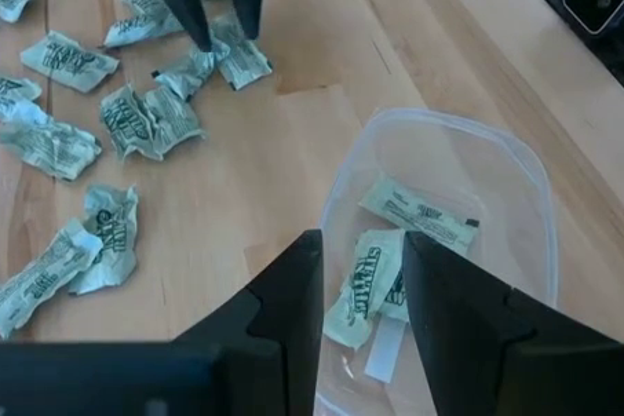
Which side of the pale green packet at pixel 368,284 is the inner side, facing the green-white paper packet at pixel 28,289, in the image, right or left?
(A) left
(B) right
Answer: (A)
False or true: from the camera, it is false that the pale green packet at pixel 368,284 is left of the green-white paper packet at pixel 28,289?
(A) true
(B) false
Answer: (A)
